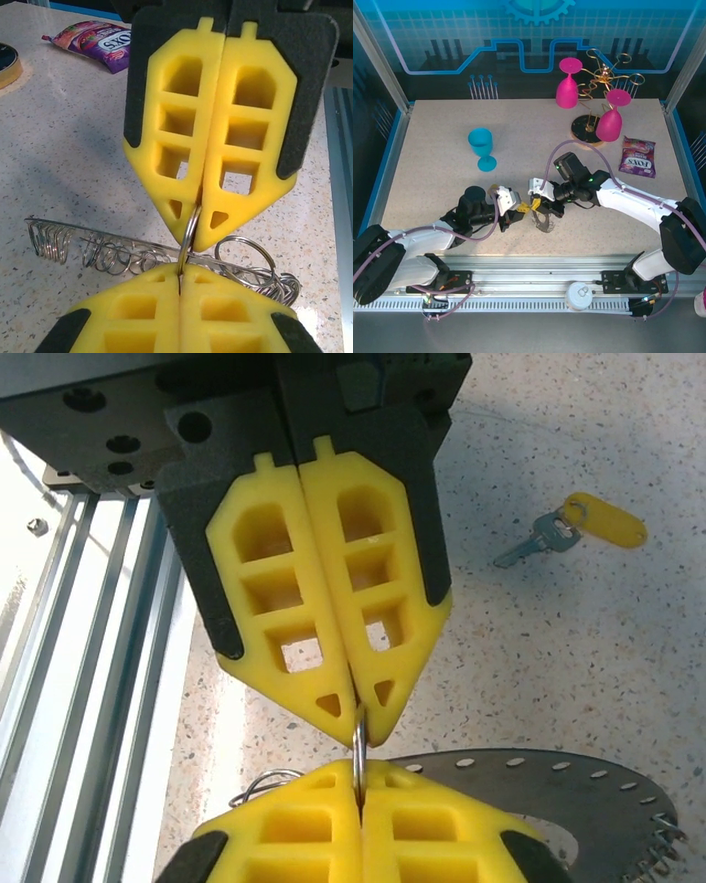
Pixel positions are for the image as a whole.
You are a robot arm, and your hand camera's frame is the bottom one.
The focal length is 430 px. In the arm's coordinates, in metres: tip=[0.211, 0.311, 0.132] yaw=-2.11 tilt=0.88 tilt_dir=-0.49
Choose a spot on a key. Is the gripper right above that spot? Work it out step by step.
Key: at (552, 533)
Spot straight below the gripper: (376, 800)
Error right in the picture: about 0.108 m
Error up in the picture: about 0.144 m
Picture right, in the arm's axes = (cos(yaw), sin(yaw)) = (cos(-2.11), sin(-2.11)) = (-0.513, -0.858)
Picture up, in the arm's axes = (-sin(yaw), cos(yaw)) = (0.858, -0.513)
Move = error right * picture right + error up * picture up = 0.108 * (-0.513, -0.858) + 0.144 * (0.858, -0.513) = (0.068, -0.167) m
New position = tip + move = (0.211, 0.311) + (0.068, -0.167) = (0.279, 0.144) m
Length of the move = sqrt(0.068^2 + (-0.167)^2) = 0.180 m
Lined up (within 0.02 m)? 0.180 >= 0.02, so no
